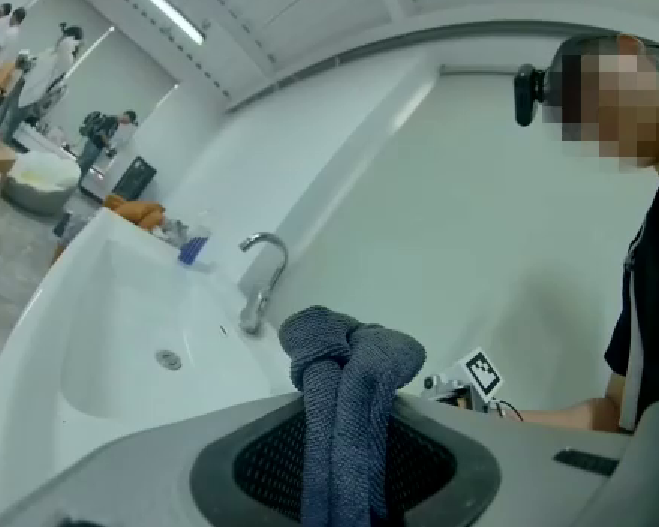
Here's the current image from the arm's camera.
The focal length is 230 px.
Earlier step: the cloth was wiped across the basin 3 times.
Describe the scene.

A tilted view shows a white basin with a chrome faucet against a pale wall, with a blue-grey textured cloth held up close to the camera. A person in a dark top stands at the right, with a device bearing a black-and-white square marker near their hand. Other people are working in the background at the upper left.

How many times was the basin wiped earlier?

The basin was wiped 3 times.

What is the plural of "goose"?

Geese

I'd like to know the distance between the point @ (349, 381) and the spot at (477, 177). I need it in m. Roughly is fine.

Approximately 0.95 m

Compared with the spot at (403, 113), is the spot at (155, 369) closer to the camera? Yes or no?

Yes

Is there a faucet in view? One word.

Yes

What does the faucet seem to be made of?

Shiny chrome-like metal

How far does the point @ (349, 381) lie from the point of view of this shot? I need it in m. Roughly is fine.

Approximately 0.08 m

